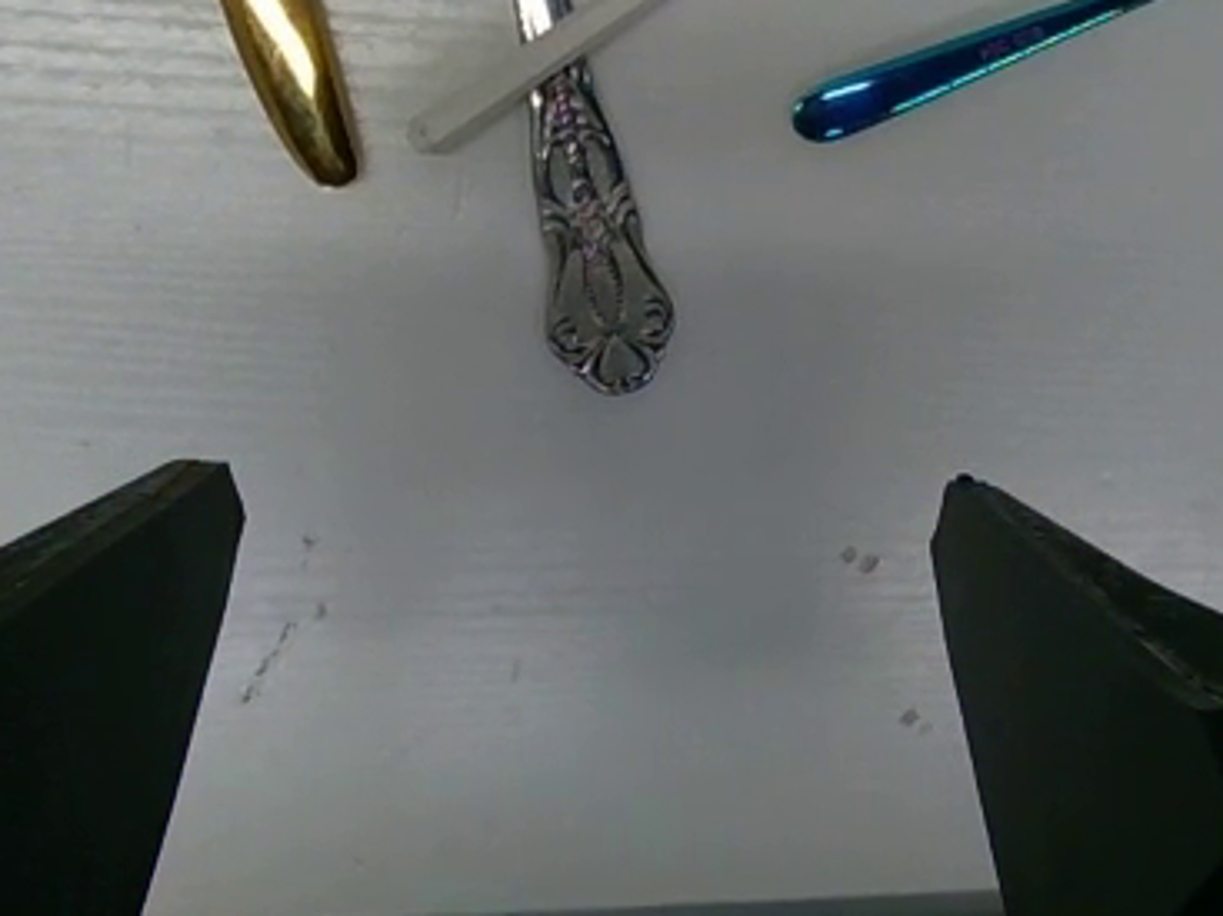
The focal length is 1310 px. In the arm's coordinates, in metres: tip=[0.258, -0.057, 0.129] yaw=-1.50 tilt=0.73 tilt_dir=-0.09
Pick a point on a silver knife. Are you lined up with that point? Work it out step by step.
Silver knife: pixel (611, 311)
Going straight down, the gripper lands at: (522, 340)
Offset right in the picture ≈ 0.019 m
Offset up in the picture ≈ 0.007 m
Picture right, in the arm's axes = (cos(yaw), sin(yaw)) = (cos(-1.50), sin(-1.50)) = (0.071, -0.997)
Picture up, in the arm's axes = (-sin(yaw), cos(yaw)) = (0.997, 0.071)
Move = offset right × picture right + offset up × picture up = 0.019 × (0.071, -0.997) + 0.007 × (0.997, 0.071) = (0.008, -0.018) m
New position = tip + move = (0.258, -0.057) + (0.008, -0.018) = (0.266, -0.075) m
Distance to move = √(0.008² + (-0.018)²) = 0.01970 m
Lined up (within 0.02 m)? 0.01970 < 0.02, so yes
